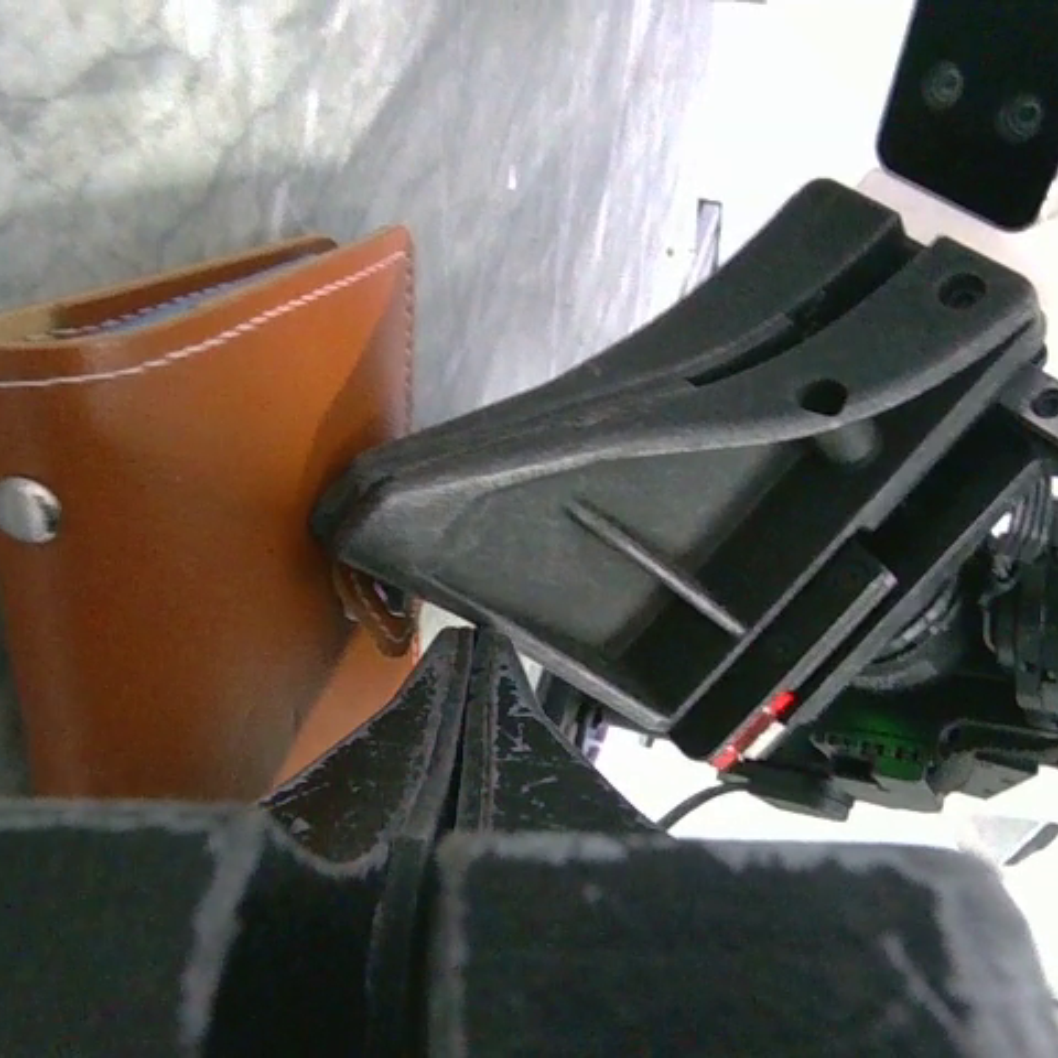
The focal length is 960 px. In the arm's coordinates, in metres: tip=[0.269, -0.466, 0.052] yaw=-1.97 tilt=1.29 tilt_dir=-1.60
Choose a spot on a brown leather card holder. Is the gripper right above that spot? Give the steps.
Brown leather card holder: at (179, 395)
Spot straight below the gripper: (356, 621)
Gap right in the image ≈ -0.035 m
Gap up in the image ≈ 0.052 m
Image right, in the arm's axes = (cos(yaw), sin(yaw)) = (cos(-1.97), sin(-1.97)) = (-0.389, -0.921)
Image up, in the arm's axes = (-sin(yaw), cos(yaw)) = (0.921, -0.389)
Move = gap right * image right + gap up * image up = -0.035 * (-0.389, -0.921) + 0.052 * (0.921, -0.389) = (0.062, 0.012) m
Goal = tip + move = (0.269, -0.466) + (0.062, 0.012) = (0.331, -0.454) m
Length of the move = sqrt(0.062^2 + 0.012^2) = 0.063 m
Lined up (within 0.02 m)? 0.063 >= 0.02, so no
